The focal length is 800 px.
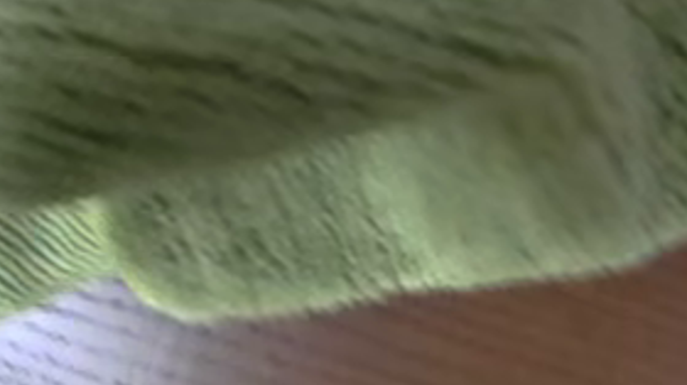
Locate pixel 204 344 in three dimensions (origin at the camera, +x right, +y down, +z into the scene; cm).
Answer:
(-2.7, 2.9, 15.2)

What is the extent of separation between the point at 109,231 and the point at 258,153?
28 millimetres

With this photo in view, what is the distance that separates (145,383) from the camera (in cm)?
15.5

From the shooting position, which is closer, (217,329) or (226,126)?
(226,126)

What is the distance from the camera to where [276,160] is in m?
0.119

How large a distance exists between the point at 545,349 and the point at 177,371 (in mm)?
71

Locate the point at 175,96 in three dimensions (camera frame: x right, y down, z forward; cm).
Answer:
(-2.4, -1.4, 11.1)

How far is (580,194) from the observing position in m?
0.119

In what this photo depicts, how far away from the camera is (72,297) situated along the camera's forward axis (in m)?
0.149

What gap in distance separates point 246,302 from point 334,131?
0.033m

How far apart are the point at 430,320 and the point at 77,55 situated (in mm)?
81

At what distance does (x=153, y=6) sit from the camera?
0.110 meters

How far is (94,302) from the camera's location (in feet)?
0.489

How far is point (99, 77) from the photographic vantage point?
0.109m

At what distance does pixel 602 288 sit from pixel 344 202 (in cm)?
5.6

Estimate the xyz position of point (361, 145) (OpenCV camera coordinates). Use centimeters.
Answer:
(0.3, -0.7, 11.8)

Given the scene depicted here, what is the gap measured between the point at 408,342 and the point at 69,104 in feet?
0.256

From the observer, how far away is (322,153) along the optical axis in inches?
4.68

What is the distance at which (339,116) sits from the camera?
0.115m

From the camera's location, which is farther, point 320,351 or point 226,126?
point 320,351

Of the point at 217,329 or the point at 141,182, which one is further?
the point at 217,329
